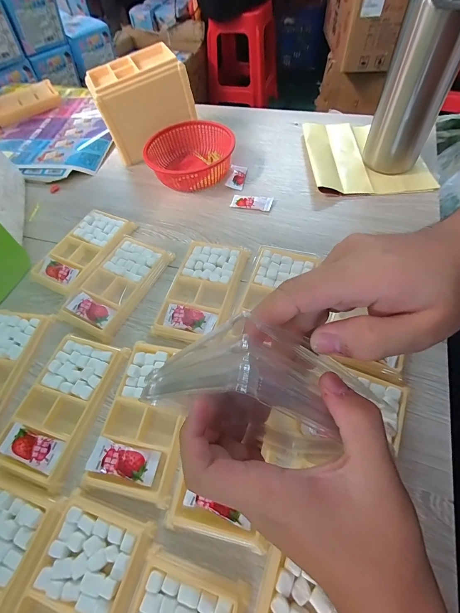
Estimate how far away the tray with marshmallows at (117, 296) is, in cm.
35.9
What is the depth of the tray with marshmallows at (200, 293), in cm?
34.5
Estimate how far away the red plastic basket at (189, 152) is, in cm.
46.5
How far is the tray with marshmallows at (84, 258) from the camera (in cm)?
39.5
